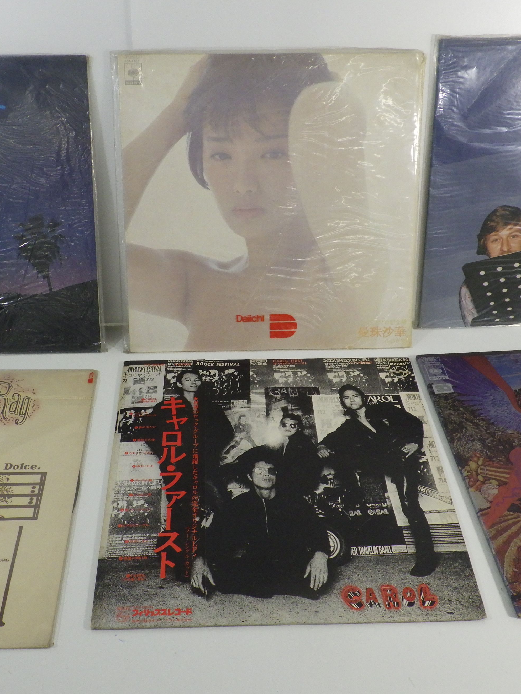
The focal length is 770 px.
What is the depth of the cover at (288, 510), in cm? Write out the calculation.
Edge pixels: (93, 599), (481, 599)
Real size ~ 36.8 cm
Size in pixels = 481 - 93 = 388 px
Distance = focal length * real size / size in pixels = 770 * 36.8 / 388 = 73.0 cm
